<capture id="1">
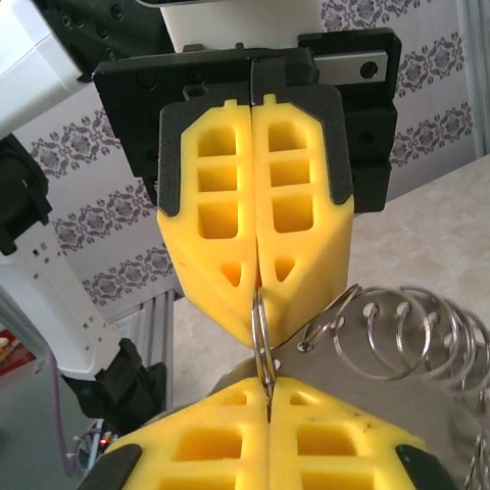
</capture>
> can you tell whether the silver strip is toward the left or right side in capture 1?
Right.
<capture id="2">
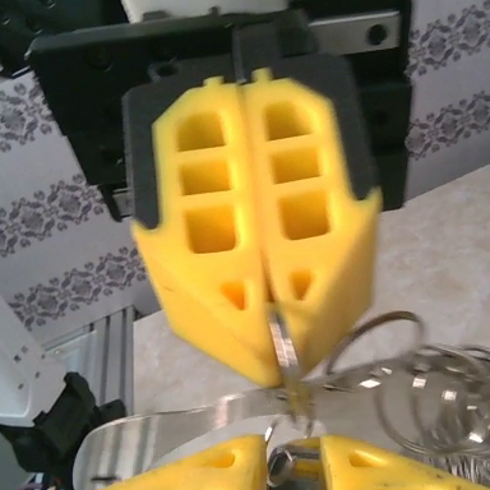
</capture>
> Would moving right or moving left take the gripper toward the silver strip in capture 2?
Right.
